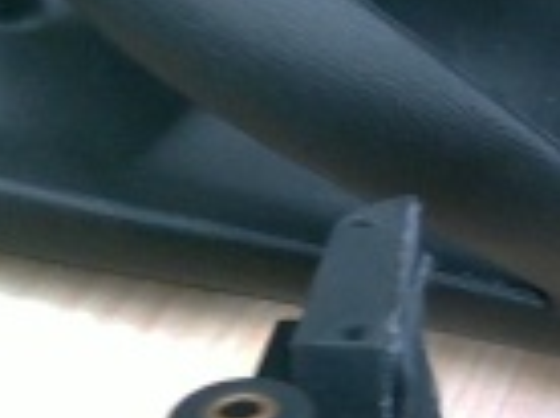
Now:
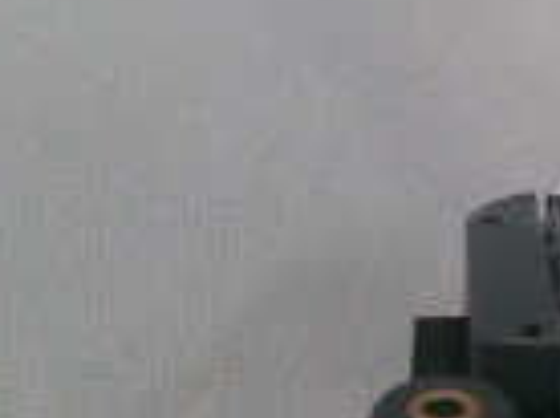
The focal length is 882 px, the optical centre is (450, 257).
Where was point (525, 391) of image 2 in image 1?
on the gripper
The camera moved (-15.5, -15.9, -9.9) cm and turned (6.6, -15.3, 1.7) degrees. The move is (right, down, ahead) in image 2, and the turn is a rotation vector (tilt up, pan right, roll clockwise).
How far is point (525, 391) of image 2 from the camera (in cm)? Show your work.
In image 1: it moves with the camera, so can't triangulate
Estimated depth ≈ 8.0 cm
